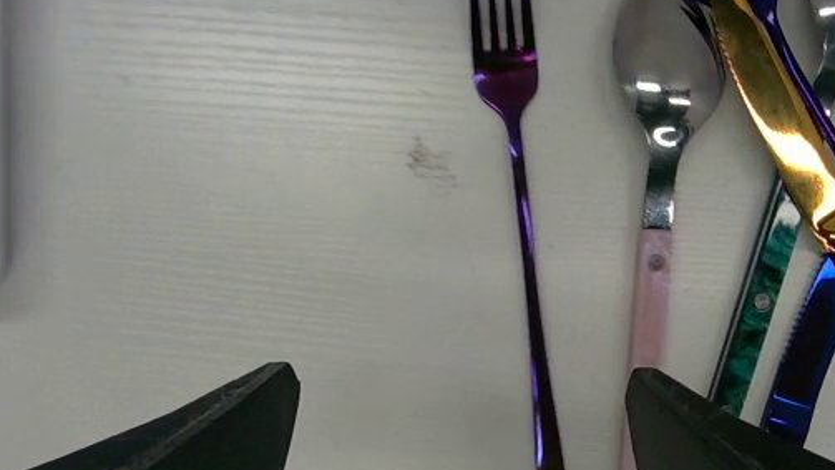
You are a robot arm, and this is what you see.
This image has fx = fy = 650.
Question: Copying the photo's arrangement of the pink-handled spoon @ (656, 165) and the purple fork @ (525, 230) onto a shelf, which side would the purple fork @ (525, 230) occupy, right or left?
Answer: left

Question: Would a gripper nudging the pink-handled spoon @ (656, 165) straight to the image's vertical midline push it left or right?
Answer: left

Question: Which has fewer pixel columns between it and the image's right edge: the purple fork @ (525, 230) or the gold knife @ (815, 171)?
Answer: the gold knife

